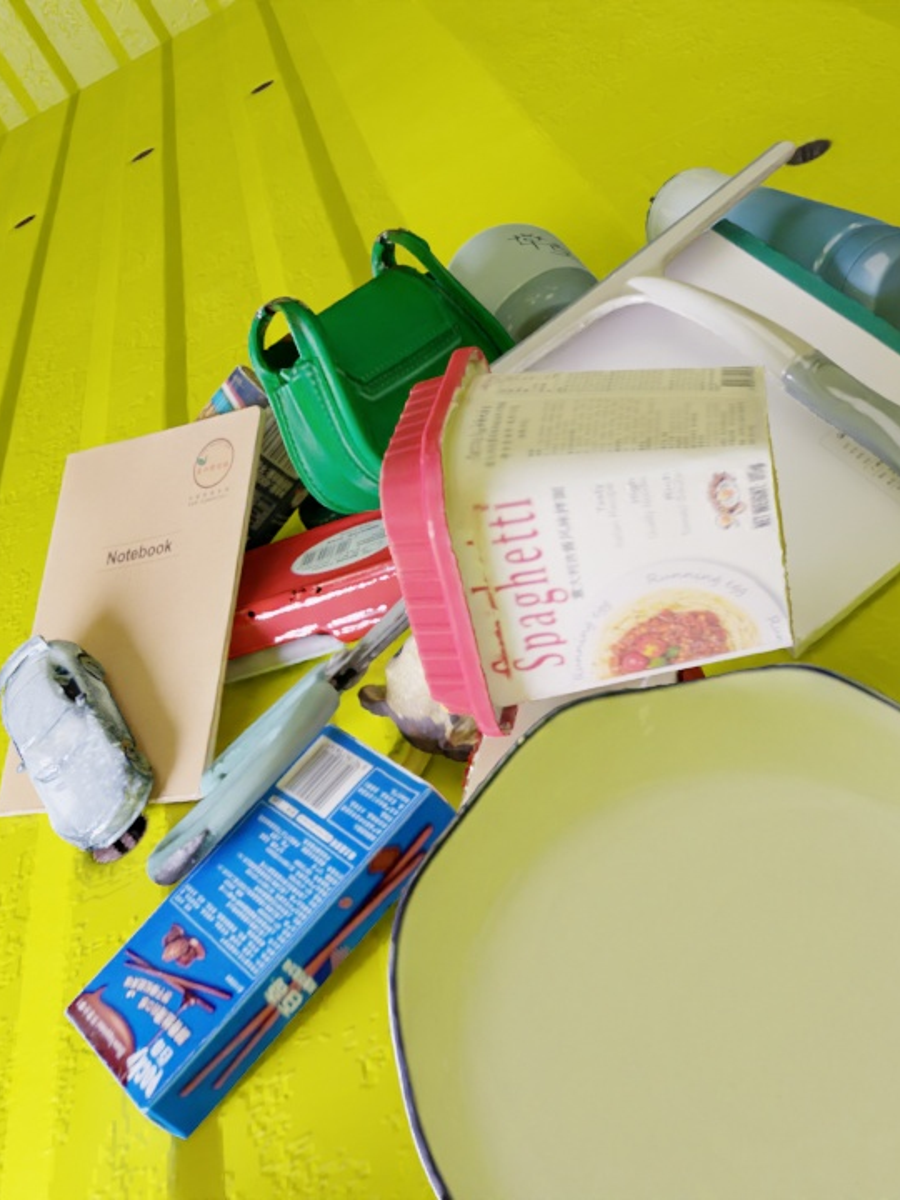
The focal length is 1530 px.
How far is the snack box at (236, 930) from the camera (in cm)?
60.0
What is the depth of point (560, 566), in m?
0.469
